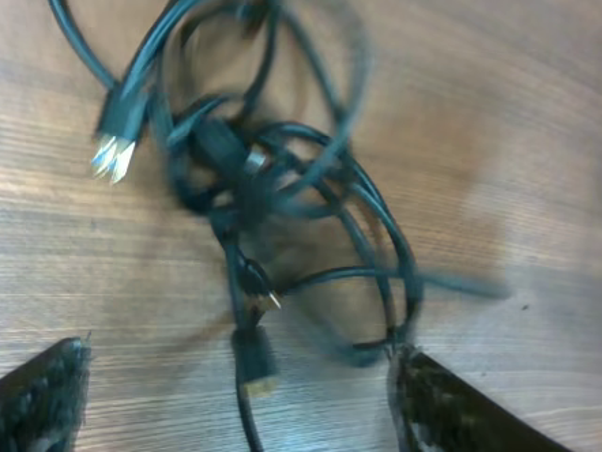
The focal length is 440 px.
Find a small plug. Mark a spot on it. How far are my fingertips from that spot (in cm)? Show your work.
Where the fingertips would meet: pixel (240, 364), depth ~ 9.5 cm
Small plug: pixel (251, 347), depth ~ 23.2 cm
Forward = object depth - fingertip depth = 23.2 - 9.5 = 13.7 cm
Right of the fingertips ~ 0.4 cm
Down from the fingertips ~ 4.0 cm
Distance = sqrt(forward**2 + right**2 + down**2) = sqrt(13.7**2 + 0.4**2 + 4.0**2) = 14.3 cm
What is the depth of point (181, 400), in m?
0.216
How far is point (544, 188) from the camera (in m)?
0.342
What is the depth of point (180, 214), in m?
0.212
